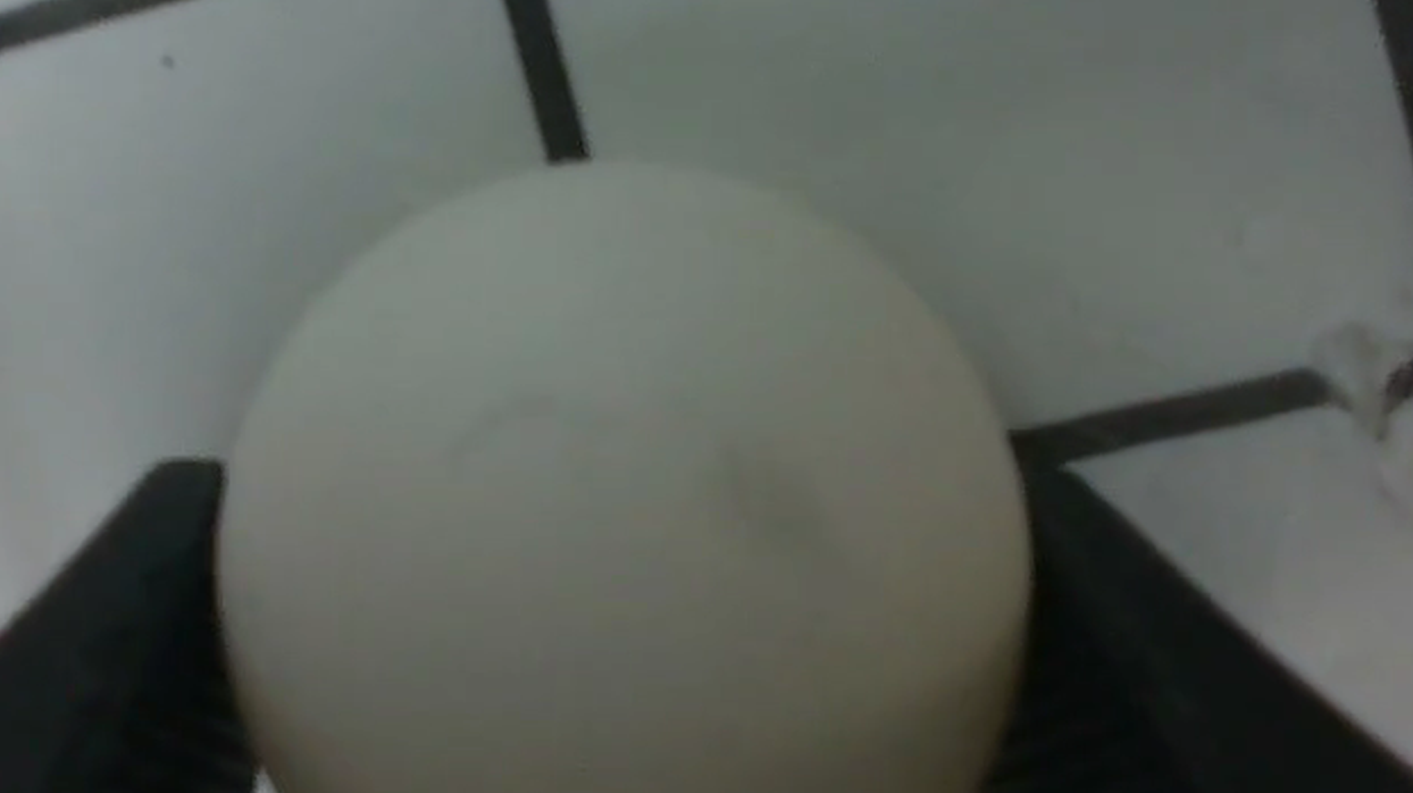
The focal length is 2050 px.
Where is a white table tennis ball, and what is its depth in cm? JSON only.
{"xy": [621, 553], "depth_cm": 9.2}
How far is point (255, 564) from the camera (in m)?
0.099
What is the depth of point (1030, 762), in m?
0.103
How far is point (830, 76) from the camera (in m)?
0.118
